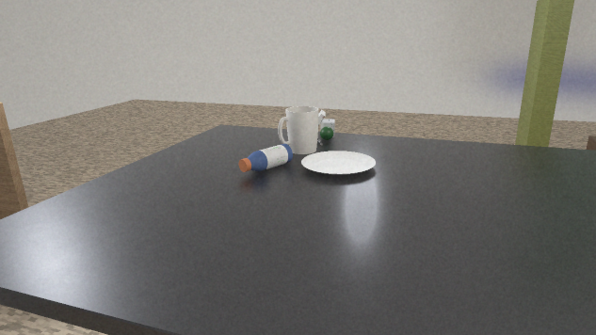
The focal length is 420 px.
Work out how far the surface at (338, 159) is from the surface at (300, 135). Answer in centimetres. 11.9 cm.
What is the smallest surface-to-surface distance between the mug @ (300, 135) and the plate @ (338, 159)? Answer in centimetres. 4.3 cm.
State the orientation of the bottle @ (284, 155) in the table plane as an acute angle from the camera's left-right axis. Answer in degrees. 44 deg.
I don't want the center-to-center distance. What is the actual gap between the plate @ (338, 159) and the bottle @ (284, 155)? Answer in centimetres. 2.5 cm.
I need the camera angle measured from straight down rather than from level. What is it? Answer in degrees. 71 deg.
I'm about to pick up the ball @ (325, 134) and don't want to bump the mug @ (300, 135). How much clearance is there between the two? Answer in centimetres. 6.6 cm.
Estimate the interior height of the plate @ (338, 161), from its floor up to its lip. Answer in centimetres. 1.1 cm.
